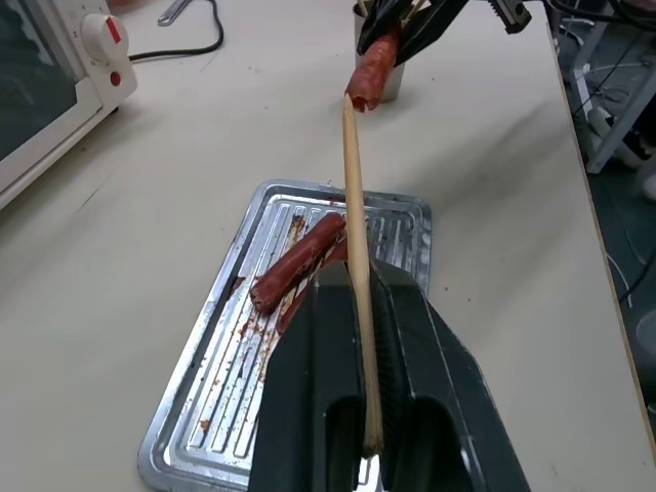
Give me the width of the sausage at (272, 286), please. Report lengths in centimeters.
1.7 cm
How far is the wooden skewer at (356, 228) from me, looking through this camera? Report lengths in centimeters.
9.4 cm
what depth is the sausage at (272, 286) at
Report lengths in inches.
9.9 in
